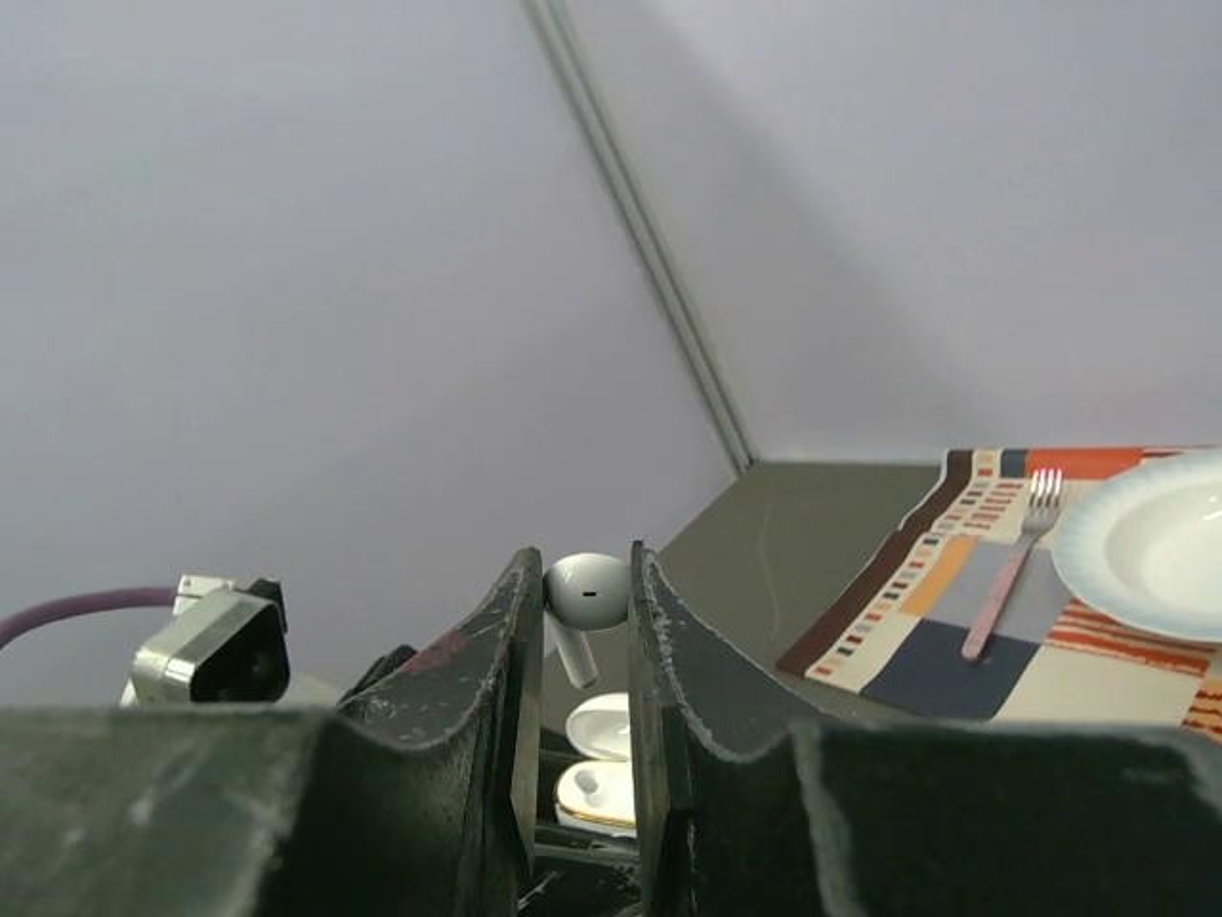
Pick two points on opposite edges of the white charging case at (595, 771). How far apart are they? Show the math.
Real size: about 3.9 cm
Edges: (595, 696), (595, 830)
Size in pixels = 830 - 696 = 134 px
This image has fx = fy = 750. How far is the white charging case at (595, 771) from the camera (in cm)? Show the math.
Distance = focal length * real size / size in pixels = 750 * 3.9 / 134 = 21.8 cm
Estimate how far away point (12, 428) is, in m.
0.57
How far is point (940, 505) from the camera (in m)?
0.70
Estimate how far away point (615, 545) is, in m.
0.91
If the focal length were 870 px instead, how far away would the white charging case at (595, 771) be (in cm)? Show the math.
Distance = focal length * real size / size in pixels = 870 * 3.9 / 134 = 25.3 cm
